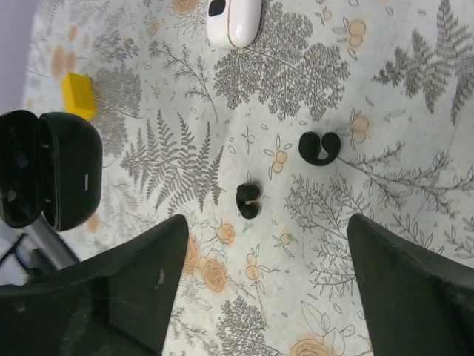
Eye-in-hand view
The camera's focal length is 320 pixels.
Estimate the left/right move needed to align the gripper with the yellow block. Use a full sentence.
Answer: The left/right displacement of the yellow block relative to the tool tip is 227 mm left.
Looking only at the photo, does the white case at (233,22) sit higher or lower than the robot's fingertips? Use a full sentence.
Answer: The white case at (233,22) is higher in the photo.
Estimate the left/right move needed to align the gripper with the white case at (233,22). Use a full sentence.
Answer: The left/right displacement of the white case relative to the tool tip is 25 mm left.
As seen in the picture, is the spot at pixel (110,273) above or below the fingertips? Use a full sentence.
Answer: The spot at pixel (110,273) appears below the fingertips in the picture.
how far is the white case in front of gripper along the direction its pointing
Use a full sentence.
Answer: For the fingertips to be even with the white case, the arm must advance 153 mm.
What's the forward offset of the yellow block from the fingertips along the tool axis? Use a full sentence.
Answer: Depth-wise, along the approach, the yellow block lies in front of the fingers by 239 mm.
